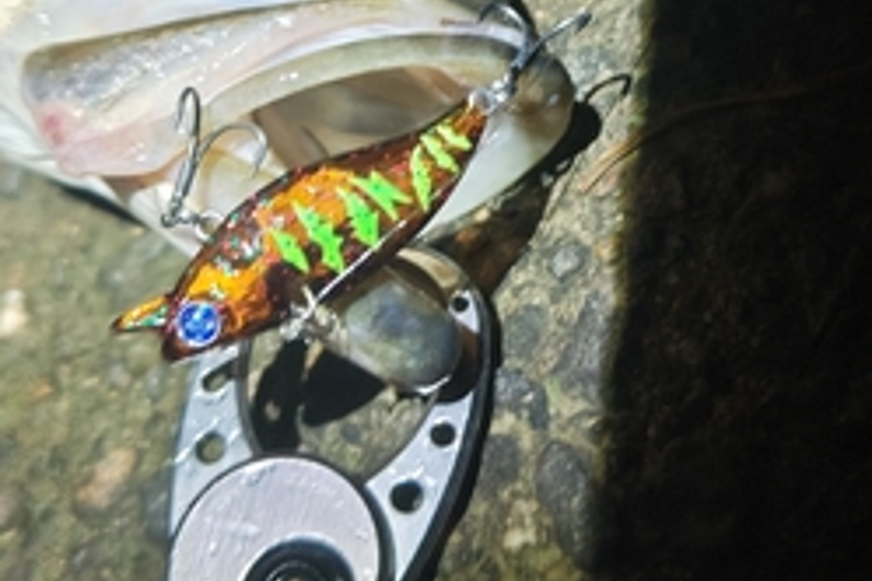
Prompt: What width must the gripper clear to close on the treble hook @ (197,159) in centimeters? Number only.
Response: 1.0

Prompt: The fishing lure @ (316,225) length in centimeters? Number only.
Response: 7.1

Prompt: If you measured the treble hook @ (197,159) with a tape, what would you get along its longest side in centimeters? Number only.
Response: 1.8

